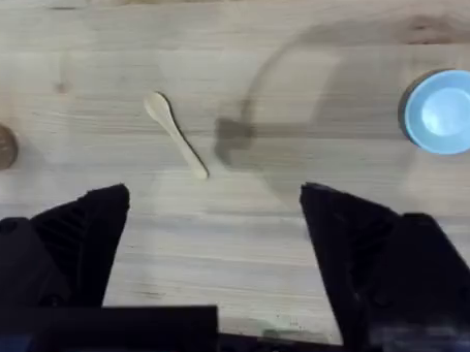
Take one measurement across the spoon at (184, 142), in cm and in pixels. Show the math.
Actual span ≈ 10.8 cm
Opposite edges: (148, 94), (208, 174)
Apparent span = √((208 - 148)² + (174 - 94)²) = 100 px
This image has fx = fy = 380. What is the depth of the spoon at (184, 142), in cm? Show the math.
Depth = focal length × actual span / apparent span = 380 × 10.8 / 100 = 41.0 cm
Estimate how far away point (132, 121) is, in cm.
42.3
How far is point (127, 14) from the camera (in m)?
0.398
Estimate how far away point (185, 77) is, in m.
0.403
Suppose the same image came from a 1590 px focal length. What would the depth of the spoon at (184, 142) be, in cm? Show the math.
Depth = focal length × actual span / apparent span = 1590 × 10.8 / 100 = 171.7 cm
